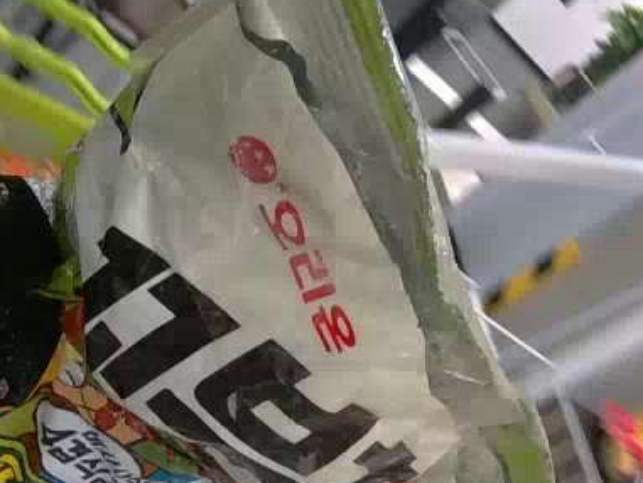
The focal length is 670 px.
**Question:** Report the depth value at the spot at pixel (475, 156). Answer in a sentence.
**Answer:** The spot at pixel (475, 156) is at a depth of 0.38 meters.

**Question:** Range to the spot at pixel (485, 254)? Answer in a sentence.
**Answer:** The spot at pixel (485, 254) has a depth from the camera of 2.31 meters.

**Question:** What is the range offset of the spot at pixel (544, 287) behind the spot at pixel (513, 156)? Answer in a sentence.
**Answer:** The distance from the camera to the spot at pixel (544, 287) exceeds that to the spot at pixel (513, 156) by 1.69 meters.

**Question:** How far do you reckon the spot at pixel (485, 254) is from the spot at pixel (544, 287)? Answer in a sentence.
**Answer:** The segment joining the spot at pixel (485, 254) and the spot at pixel (544, 287) has a length of 0.30 meters.

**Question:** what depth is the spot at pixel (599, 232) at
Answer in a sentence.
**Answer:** From the viewpoint of this photo, the spot at pixel (599, 232) is 1.99 meters away.

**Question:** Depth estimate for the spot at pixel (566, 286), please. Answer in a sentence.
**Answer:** Judging by eye, the spot at pixel (566, 286) is 2.01 meters from the camera.

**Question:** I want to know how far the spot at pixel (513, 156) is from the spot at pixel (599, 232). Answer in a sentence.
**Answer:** The distance separating the spot at pixel (513, 156) and the spot at pixel (599, 232) is roughly 1.76 meters.

